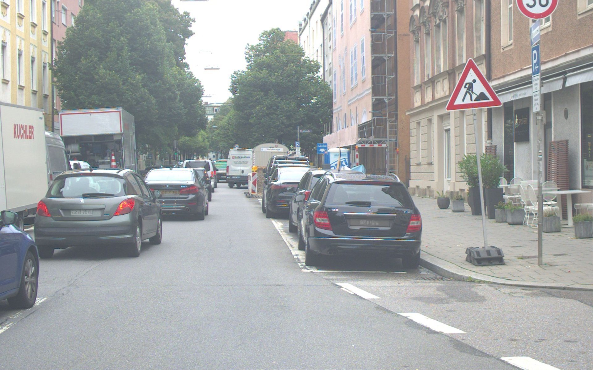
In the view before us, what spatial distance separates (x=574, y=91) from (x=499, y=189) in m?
2.99

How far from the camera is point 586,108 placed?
80.6ft

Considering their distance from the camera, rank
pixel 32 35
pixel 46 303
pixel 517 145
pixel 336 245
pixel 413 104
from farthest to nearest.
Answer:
pixel 32 35 → pixel 413 104 → pixel 517 145 → pixel 336 245 → pixel 46 303

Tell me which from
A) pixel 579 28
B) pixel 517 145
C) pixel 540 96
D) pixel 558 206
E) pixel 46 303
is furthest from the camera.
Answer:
pixel 517 145

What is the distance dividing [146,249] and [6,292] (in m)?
7.09

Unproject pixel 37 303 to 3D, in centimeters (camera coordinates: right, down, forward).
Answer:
(-272, 128, 1117)

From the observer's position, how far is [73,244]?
1694 centimetres

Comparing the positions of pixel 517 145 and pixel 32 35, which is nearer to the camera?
pixel 517 145

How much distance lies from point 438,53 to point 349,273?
29.4 meters

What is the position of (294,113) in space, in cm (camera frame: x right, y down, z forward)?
(-3, -481, 7538)

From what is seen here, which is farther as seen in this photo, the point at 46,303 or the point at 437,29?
the point at 437,29

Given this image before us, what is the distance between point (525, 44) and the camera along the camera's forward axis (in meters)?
29.7

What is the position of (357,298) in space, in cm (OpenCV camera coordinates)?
(74, 135, 1233)

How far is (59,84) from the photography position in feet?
213

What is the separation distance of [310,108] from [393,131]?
67.1ft

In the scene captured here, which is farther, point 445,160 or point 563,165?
point 445,160

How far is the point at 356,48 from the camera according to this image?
6086cm

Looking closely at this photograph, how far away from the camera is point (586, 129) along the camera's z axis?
80.5ft

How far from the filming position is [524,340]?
9.18 metres

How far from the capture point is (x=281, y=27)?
79.8 meters

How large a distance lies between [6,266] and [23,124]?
511 inches

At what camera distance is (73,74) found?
6090cm

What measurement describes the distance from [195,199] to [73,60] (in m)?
35.0
